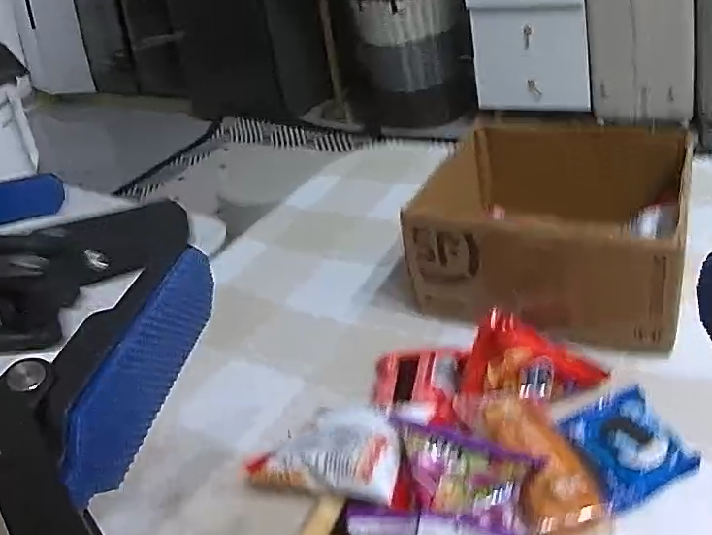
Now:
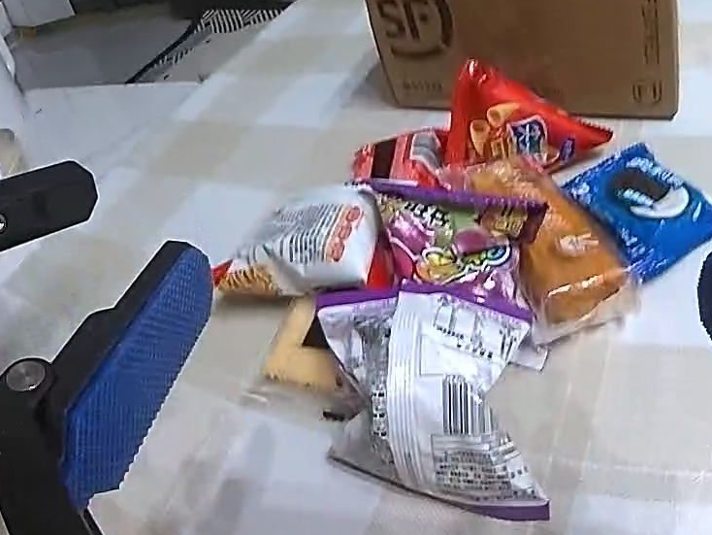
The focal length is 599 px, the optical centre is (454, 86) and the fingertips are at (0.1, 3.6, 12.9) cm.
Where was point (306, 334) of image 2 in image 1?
[331, 528]
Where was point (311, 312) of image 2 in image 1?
[337, 511]
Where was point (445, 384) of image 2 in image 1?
out of view
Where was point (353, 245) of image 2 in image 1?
[380, 470]
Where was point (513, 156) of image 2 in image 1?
[522, 394]
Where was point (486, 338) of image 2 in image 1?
out of view
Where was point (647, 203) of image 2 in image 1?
[632, 451]
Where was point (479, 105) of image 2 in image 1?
[497, 349]
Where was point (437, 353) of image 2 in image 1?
out of view
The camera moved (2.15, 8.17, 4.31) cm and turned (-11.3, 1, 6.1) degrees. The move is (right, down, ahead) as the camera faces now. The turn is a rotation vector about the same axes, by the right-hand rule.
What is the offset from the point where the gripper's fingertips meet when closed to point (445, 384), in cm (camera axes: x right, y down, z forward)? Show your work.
In image 1: out of view, so can't triangulate
Depth by eye ~ 19.8 cm
Right of the camera ~ -0.3 cm
Down from the camera ~ 10.8 cm
From the fingertips = (right, down, depth) - fingertips = (-0.3, 10.8, 19.8) - (0.1, 3.6, 12.9) = (-0.4, 7.2, 6.9) cm
Between the fingers? no
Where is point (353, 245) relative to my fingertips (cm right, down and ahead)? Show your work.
In image 1: (380, 470)
Lens distortion: too large to triangulate
Depth by eye ~ 27.4 cm
Right of the camera ~ -4.8 cm
Down from the camera ~ 7.5 cm
From the fingertips = (right, down, depth) - fingertips = (-4.8, 7.5, 27.4) - (0.1, 3.6, 12.9) = (-4.9, 3.9, 14.5) cm
Between the fingers? no
